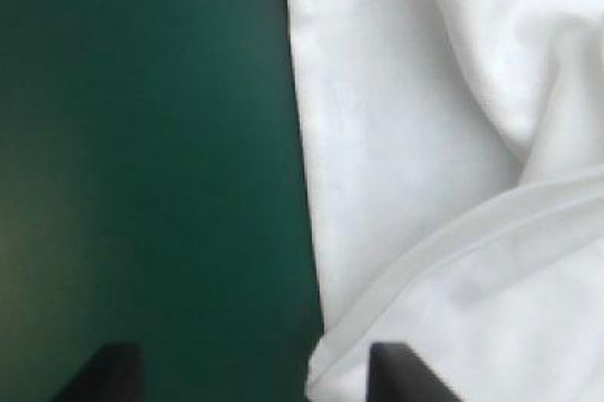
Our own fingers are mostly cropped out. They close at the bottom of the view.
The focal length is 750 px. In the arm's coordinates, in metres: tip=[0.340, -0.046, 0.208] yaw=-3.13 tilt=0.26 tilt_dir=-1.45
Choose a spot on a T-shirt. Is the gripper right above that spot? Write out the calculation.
T-shirt: at (534, 175)
Where the gripper would land: (268, 253)
Error right in the image ≈ 0.080 m
Error up in the image ≈ 0.025 m
Image right, in the arm's axes = (cos(yaw), sin(yaw)) = (cos(-3.13), sin(-3.13)) = (-1.000, -0.012)
Image up, in the arm's axes = (-sin(yaw), cos(yaw)) = (0.012, -1.000)
Move = error right × image right + error up × image up = 0.080 × (-1.000, -0.012) + 0.025 × (0.012, -1.000) = (-0.080, -0.026) m
Target = tip + move = (0.340, -0.046) + (-0.080, -0.026) = (0.260, -0.072) m
Length of the move = √((-0.080)² + (-0.026)²) = 0.084 m
Lined up (within 0.02 m)? 0.084 ≥ 0.02, so no
